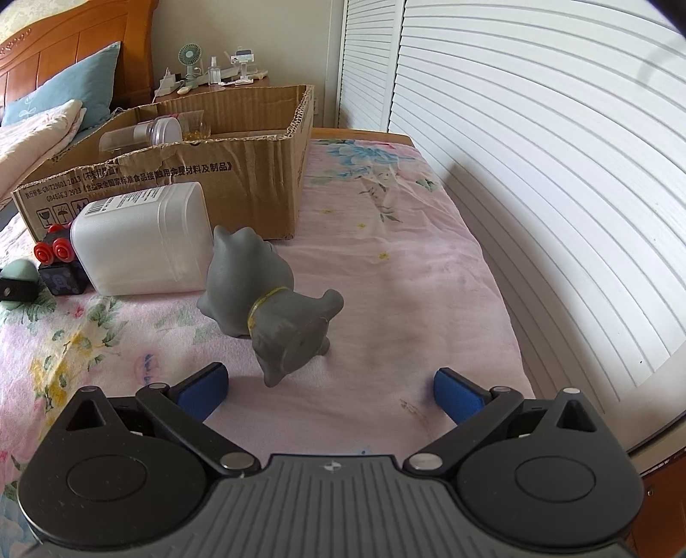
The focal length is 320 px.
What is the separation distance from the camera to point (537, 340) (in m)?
0.327

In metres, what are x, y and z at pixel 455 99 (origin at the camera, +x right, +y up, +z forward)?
(0.194, 0.313, 0.417)

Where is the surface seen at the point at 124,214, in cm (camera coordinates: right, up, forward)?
(-11.5, 4.4, 14.4)

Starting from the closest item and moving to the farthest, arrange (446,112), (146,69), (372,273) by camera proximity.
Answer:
1. (372,273)
2. (446,112)
3. (146,69)

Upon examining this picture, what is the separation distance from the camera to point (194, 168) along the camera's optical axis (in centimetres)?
16.9

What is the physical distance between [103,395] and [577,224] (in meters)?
0.375

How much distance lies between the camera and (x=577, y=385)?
0.850ft

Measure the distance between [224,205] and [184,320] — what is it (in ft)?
0.247

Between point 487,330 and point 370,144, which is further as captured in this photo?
point 370,144

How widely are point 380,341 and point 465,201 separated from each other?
1.249ft

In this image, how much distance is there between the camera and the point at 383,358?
0.158m

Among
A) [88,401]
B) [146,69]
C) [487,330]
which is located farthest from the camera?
[146,69]

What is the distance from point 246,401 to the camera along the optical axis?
0.462ft

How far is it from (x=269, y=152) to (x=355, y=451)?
16.1 centimetres

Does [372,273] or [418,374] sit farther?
[372,273]

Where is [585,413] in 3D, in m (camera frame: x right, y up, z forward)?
(0.072, -0.034, 0.066)

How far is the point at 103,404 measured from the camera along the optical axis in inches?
2.70

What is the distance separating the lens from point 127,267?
0.158 m

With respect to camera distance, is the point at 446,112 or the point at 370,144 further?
the point at 446,112

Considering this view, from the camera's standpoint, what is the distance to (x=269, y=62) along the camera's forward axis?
1.142 metres

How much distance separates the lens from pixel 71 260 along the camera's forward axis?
0.526 ft

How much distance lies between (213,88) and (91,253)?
1163mm

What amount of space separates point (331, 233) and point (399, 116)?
565mm
